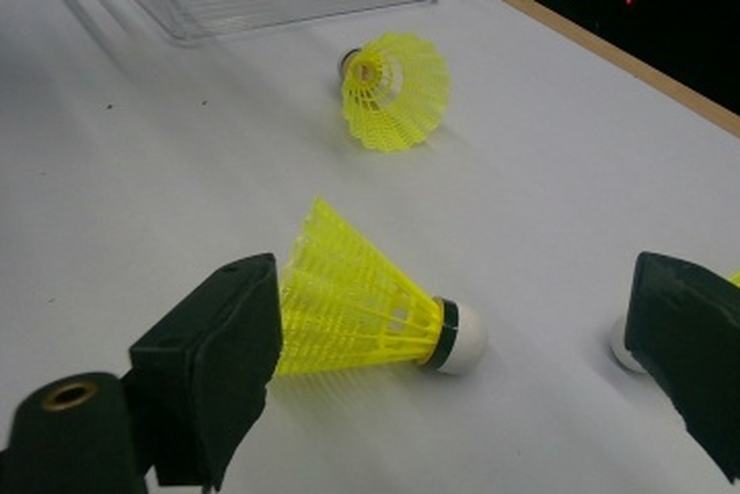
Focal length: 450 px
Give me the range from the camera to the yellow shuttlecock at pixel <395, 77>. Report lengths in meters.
0.274
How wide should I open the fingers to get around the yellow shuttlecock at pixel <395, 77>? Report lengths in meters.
0.060
